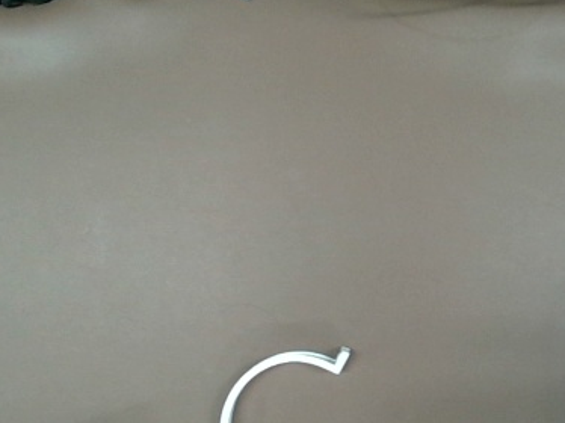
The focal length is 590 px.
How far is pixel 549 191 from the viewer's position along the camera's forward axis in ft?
2.048

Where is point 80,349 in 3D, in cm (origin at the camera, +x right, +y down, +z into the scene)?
(-21.9, 15.1, 64.1)

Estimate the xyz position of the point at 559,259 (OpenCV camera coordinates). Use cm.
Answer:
(30.0, 5.1, 61.3)

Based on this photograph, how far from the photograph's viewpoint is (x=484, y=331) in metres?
0.609

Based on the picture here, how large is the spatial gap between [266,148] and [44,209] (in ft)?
0.836

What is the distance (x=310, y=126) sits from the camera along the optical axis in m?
0.655

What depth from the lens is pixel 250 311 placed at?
63.2cm

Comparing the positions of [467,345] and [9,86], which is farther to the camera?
[9,86]

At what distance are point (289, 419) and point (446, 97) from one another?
1.281 ft

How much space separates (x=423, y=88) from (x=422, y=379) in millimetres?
318

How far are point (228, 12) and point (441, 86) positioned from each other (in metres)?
0.251

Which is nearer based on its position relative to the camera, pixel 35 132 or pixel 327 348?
pixel 327 348

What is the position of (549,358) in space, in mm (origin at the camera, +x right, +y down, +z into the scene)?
(287, 158, 600)

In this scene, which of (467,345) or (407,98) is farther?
(407,98)

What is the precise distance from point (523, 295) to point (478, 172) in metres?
0.141

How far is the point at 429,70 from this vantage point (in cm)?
65.3

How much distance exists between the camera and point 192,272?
643 millimetres

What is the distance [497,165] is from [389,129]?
125 mm

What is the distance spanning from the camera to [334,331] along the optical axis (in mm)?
622

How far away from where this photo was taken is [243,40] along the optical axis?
26.52 inches

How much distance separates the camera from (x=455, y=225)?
2.058 feet
